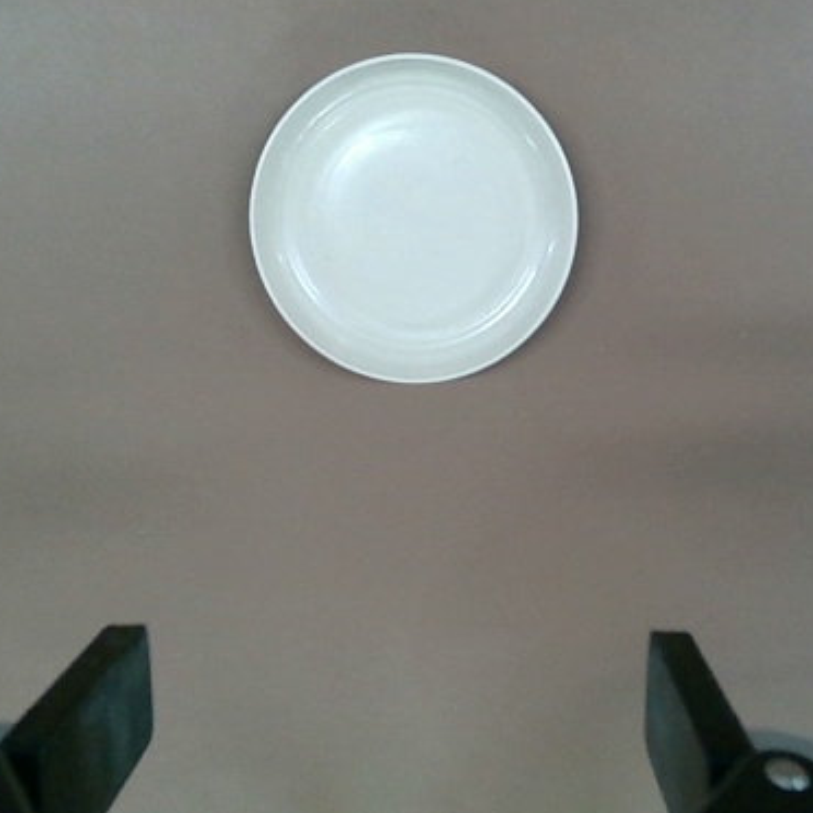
As shown by the wrist cam, the gripper reaches the plate at column 416, row 202 in aim by moving up.
